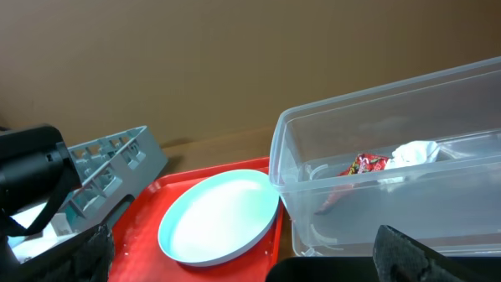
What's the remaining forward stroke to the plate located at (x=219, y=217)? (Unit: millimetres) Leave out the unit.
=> 243
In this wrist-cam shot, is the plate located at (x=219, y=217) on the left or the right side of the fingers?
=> left
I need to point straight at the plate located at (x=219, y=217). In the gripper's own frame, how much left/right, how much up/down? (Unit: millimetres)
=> left by 38 and down by 202
